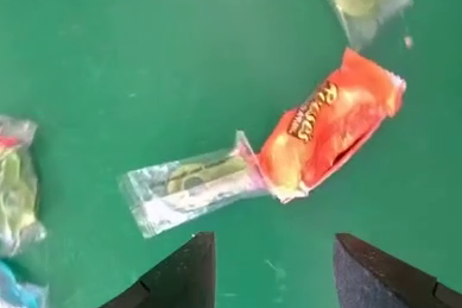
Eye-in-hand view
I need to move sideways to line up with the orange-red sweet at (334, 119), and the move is 3.5 cm right.
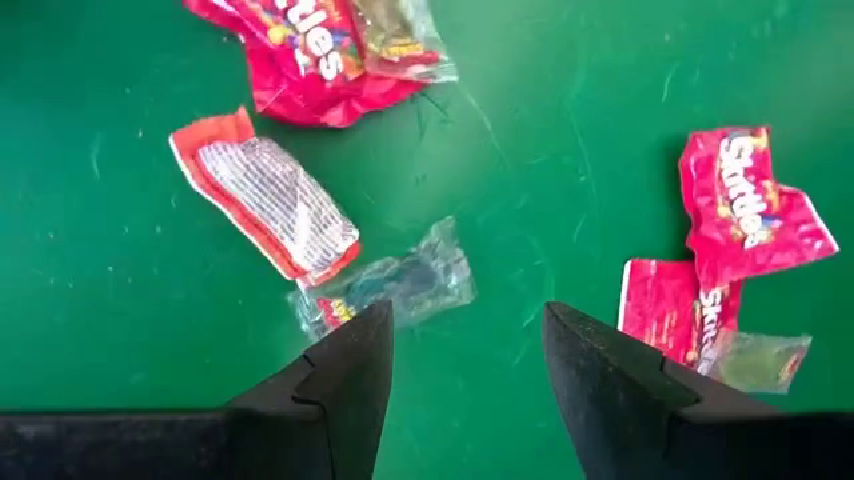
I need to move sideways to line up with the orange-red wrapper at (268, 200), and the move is 7.0 cm left.
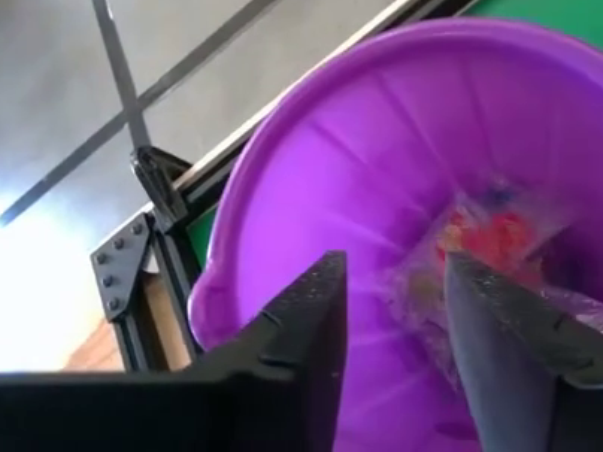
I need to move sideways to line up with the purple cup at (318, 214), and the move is 2.7 cm left.
